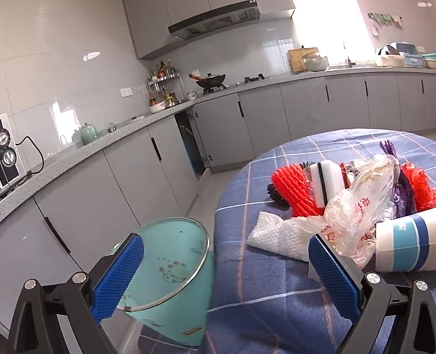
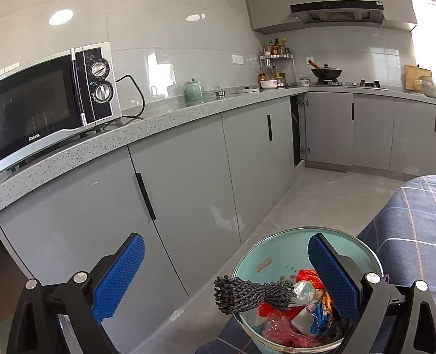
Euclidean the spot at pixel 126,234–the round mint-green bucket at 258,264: 0.37m
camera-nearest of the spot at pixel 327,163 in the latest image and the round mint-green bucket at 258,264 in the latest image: the round mint-green bucket at 258,264 in the latest image
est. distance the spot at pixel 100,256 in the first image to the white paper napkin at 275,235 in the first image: 0.73m
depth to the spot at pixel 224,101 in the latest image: 0.71m
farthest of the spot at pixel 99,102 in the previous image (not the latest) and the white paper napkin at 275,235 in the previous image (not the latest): the spot at pixel 99,102 in the previous image (not the latest)
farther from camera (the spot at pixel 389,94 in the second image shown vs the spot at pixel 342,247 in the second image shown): the spot at pixel 389,94 in the second image shown
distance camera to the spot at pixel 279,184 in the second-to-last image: 0.25m
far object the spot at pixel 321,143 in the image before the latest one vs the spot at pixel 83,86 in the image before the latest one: the spot at pixel 83,86 in the image before the latest one
